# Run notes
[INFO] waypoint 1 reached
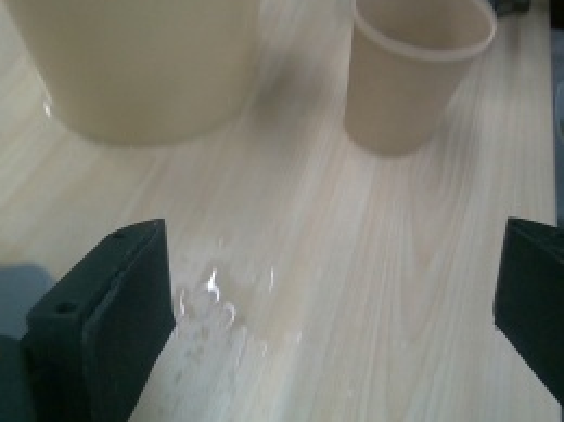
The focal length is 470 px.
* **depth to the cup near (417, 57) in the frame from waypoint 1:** 9 inches
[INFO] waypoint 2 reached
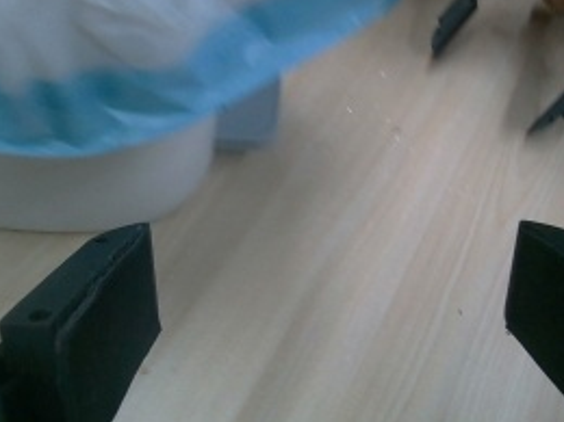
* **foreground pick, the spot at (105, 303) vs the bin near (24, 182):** The spot at (105, 303)
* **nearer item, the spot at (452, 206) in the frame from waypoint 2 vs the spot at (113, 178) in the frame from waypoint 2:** The spot at (113, 178) in the frame from waypoint 2
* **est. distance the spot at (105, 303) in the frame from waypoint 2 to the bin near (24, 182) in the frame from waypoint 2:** 5 inches
